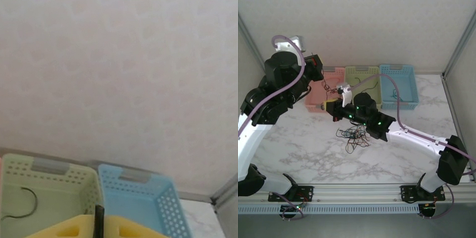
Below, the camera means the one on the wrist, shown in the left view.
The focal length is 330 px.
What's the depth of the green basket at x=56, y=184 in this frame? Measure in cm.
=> The green basket at x=56, y=184 sits about 71.5 centimetres away.
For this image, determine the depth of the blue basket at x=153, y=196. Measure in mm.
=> 842 millimetres or so.
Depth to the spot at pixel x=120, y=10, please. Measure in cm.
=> Approximately 52.3 centimetres.
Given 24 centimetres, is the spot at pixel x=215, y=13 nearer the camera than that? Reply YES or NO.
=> NO.
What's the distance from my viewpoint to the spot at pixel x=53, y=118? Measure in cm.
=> Close to 66.1 centimetres.
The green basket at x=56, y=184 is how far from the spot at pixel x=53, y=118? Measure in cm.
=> My estimate is 15.7 centimetres.
